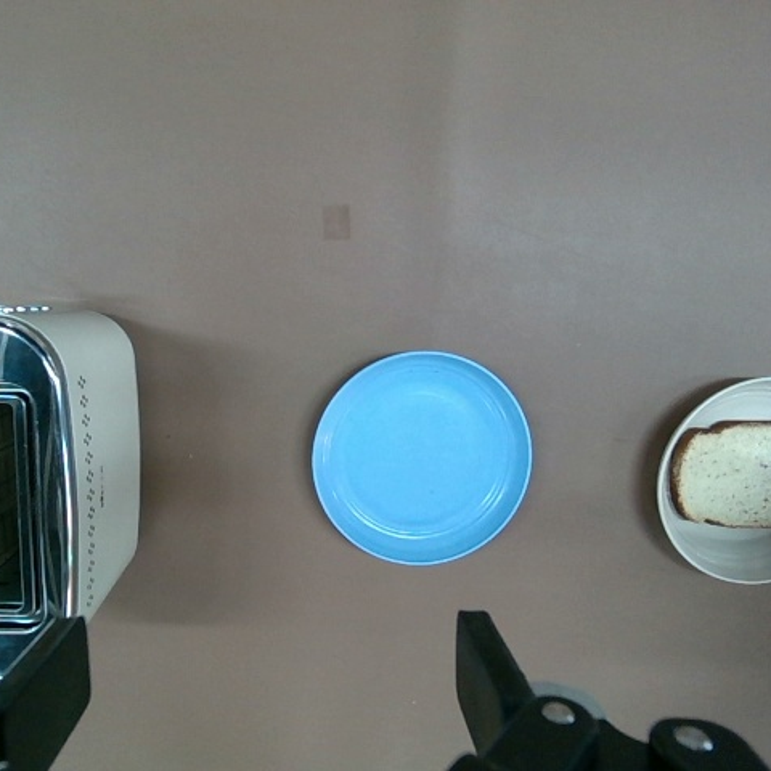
How would the gripper need to translate, in its own coordinates, for its tips to touch the toaster near 20,392, in meters?
Left 0.174 meters, up 0.043 meters, forward 0.224 meters
teleop check: sideways distance from claw to the blue plate near 424,448, in meters?
Right 0.109 meters
Tell me whether the jaws would still fall short of the blue plate near 424,448 once pushed 0.68 meters along their axis. Reply YES or NO.
NO
